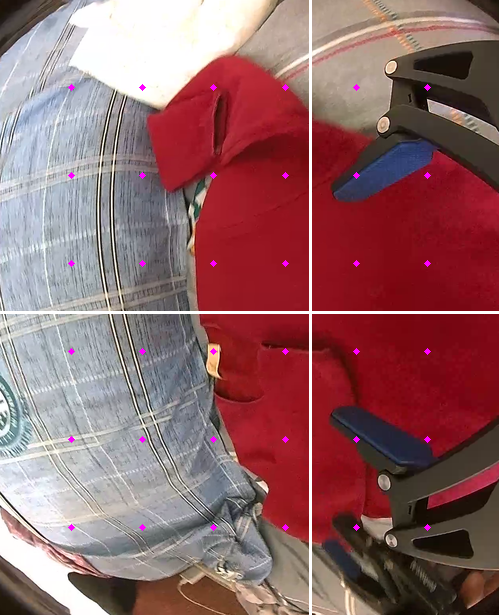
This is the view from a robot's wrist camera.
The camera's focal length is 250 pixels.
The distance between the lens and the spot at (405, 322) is 13.4 cm.
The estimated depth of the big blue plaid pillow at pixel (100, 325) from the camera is 23.1 cm.
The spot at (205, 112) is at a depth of 16.6 cm.
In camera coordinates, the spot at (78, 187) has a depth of 19.5 cm.
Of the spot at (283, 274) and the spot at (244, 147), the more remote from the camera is the spot at (283, 274).
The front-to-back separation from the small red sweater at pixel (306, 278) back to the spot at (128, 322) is 7.3 cm.
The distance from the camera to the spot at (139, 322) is 25.6 cm.
